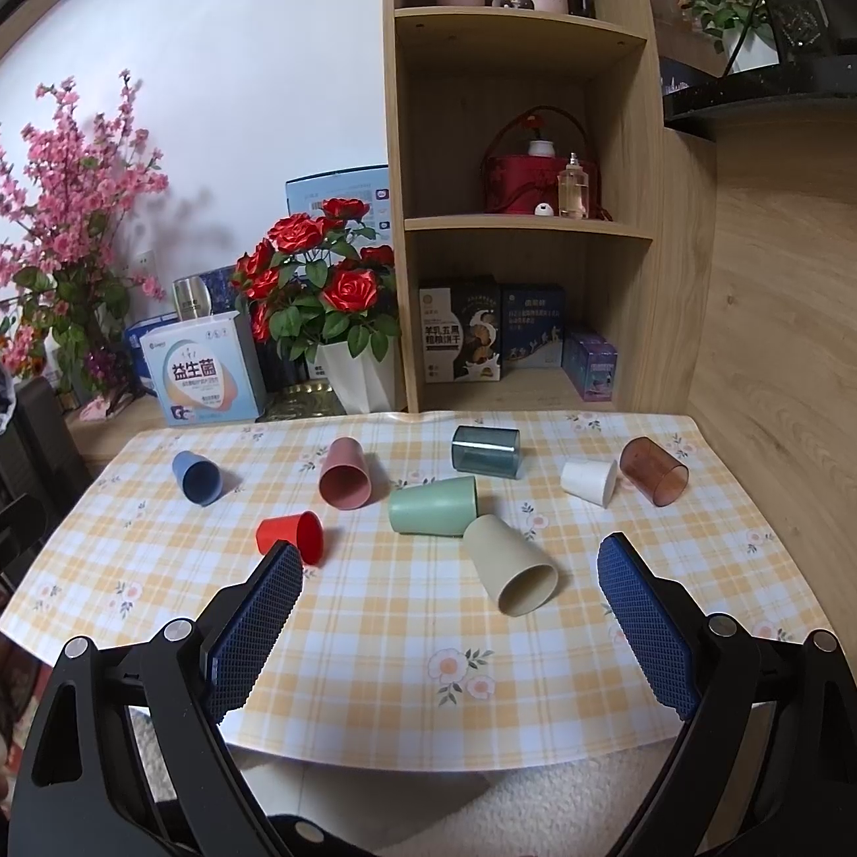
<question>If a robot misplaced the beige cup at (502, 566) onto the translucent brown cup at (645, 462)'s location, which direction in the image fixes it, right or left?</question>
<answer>left</answer>
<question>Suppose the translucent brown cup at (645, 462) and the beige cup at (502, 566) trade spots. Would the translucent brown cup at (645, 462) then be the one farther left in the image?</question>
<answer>yes</answer>
